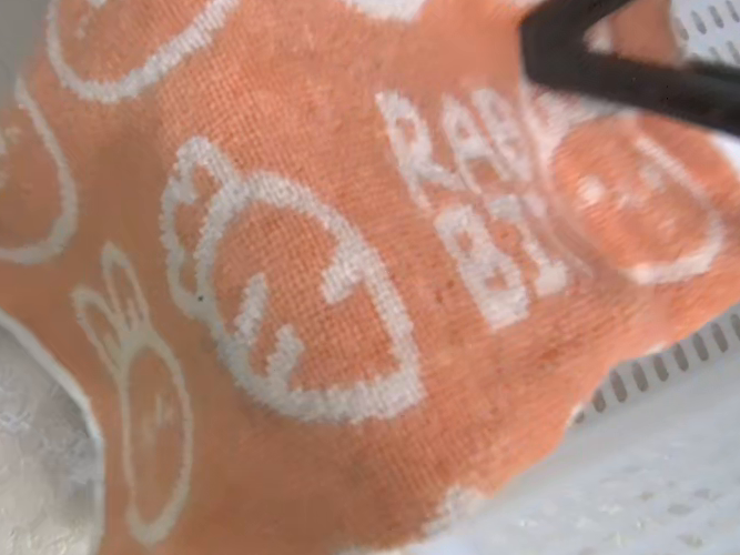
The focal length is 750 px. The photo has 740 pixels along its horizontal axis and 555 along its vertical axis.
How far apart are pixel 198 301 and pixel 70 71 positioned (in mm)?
60

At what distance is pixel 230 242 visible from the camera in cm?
14.1

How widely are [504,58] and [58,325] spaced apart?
5.20 inches

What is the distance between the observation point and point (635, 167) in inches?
7.96

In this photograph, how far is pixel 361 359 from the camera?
0.443 ft

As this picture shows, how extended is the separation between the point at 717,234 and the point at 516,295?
71 millimetres

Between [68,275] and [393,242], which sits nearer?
[393,242]

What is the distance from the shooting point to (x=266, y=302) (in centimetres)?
13.8

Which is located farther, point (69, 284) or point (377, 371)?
point (69, 284)

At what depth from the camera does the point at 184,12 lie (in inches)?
5.88

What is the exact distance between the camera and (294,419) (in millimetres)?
137

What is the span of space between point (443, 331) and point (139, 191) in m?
0.069

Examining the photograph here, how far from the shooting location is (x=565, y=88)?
20.0cm

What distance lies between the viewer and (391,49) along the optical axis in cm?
17.3

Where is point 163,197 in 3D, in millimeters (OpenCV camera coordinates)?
(-43, -15, 148)

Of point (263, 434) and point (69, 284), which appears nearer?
point (263, 434)

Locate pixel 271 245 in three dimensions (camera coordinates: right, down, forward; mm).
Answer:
(-20, -5, 139)

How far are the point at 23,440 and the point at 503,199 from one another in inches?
6.25

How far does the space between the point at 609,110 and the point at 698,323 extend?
0.187ft

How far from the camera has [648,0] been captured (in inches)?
7.93

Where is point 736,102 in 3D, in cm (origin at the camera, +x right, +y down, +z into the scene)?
(7.8, -3.5, 17.7)
